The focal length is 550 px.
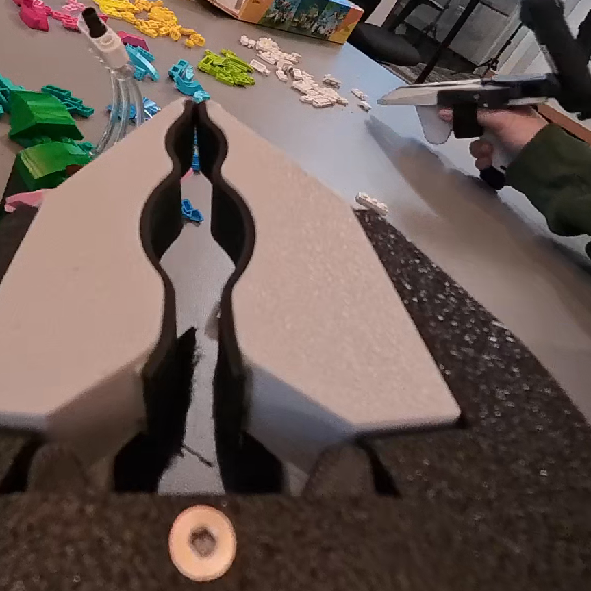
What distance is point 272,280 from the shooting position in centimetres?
8.4

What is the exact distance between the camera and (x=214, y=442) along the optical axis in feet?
0.650

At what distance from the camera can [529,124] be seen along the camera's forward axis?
548 millimetres

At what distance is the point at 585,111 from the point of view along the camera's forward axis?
550 millimetres

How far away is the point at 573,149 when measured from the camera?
1.745 ft

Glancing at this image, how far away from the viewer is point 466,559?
5.9 centimetres

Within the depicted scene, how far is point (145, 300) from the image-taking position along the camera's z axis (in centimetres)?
7.8
